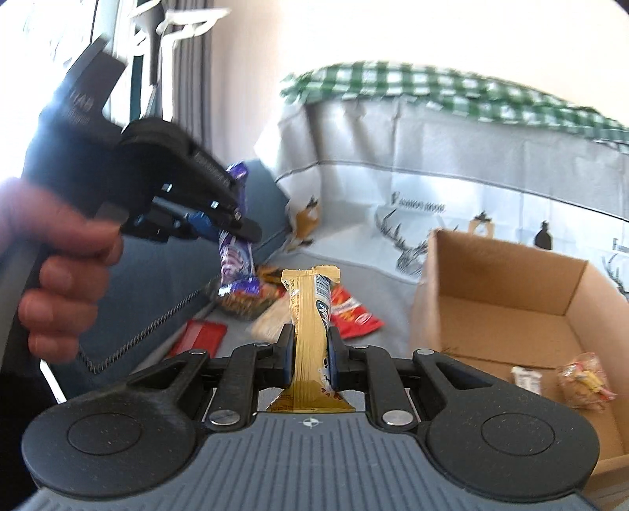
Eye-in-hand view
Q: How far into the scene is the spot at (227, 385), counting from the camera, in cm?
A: 6.9
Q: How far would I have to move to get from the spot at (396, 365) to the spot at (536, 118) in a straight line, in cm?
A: 73.3
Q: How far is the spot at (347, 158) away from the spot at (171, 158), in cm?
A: 56.2
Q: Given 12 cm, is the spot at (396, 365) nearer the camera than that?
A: yes
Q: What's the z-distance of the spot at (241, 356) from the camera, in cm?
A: 8.6
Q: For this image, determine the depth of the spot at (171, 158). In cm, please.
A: 13.1
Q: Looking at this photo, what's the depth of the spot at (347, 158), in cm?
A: 63.8
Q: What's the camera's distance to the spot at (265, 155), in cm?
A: 63.6
